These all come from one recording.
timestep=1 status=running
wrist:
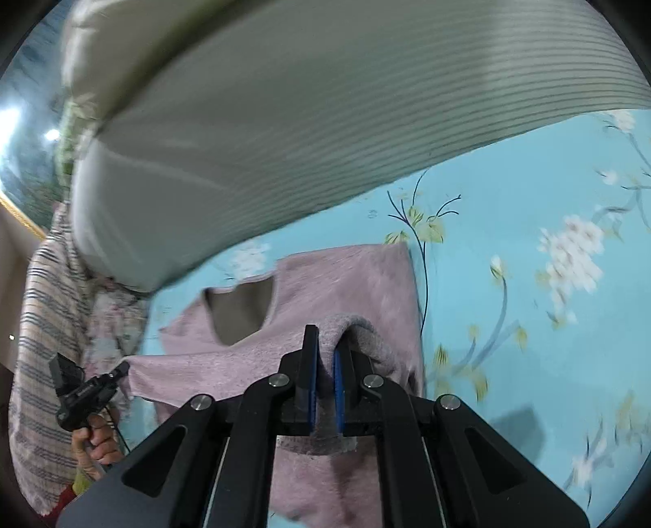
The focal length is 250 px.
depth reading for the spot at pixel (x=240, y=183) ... 30.2 cm.
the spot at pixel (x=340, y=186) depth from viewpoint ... 30.2 cm.
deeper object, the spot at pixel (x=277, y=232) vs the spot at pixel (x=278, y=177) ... The spot at pixel (x=277, y=232).
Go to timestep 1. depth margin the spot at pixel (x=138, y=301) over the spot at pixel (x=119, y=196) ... 32.1 cm.
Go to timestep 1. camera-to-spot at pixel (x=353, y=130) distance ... 23.5 cm.
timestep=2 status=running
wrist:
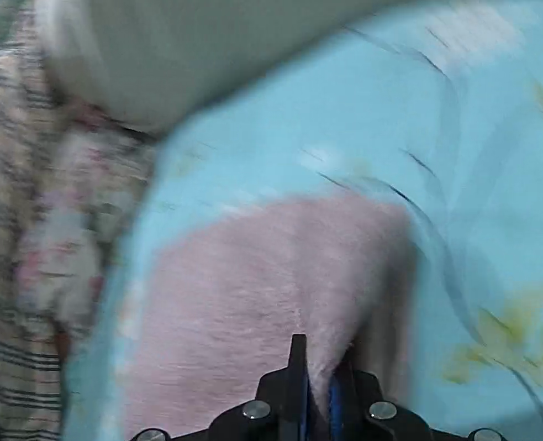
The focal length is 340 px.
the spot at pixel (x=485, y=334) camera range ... 11.4 cm.
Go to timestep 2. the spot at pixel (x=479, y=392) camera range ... 10.6 cm.
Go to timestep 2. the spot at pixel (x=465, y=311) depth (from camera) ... 12.4 cm.
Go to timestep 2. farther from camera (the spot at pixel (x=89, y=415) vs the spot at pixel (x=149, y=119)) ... The spot at pixel (x=149, y=119).
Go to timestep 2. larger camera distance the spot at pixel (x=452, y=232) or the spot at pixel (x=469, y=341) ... The spot at pixel (x=452, y=232).
